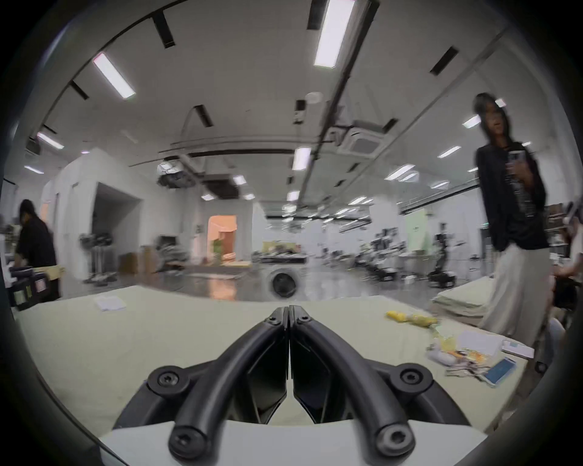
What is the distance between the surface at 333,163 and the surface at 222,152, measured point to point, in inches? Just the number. 221.1
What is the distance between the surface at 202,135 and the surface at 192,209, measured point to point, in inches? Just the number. 119.1
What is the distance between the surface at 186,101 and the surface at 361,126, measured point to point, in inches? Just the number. 202.3
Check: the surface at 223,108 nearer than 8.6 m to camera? yep
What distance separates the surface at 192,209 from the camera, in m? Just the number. 6.193
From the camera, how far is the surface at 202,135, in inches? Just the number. 217.1
